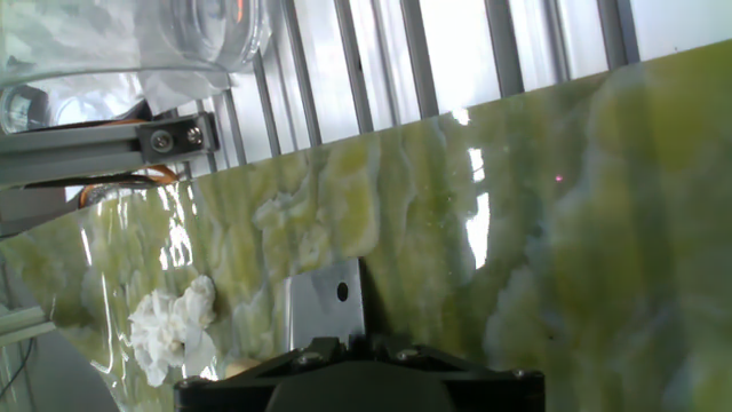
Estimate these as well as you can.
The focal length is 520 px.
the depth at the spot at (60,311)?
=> Somewhere near 574 mm.
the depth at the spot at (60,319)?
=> Somewhere near 577 mm.
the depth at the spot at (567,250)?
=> Somewhere near 187 mm.
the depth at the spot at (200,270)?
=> Somewhere near 409 mm.
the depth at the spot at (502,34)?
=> Somewhere near 193 mm.
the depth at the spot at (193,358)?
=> Somewhere near 411 mm.
